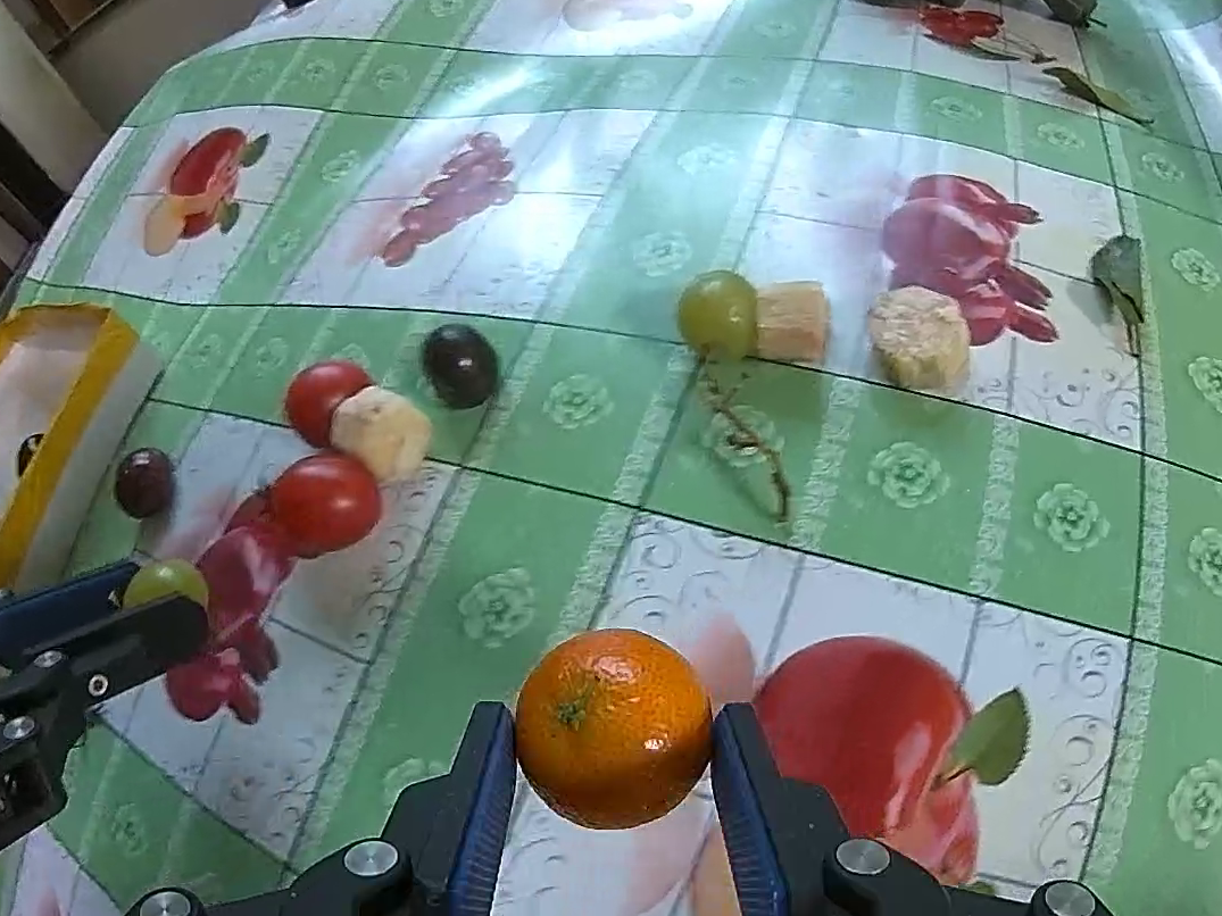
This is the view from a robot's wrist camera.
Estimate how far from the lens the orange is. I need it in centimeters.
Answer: 10.9 cm.
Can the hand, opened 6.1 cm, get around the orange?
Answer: Yes.
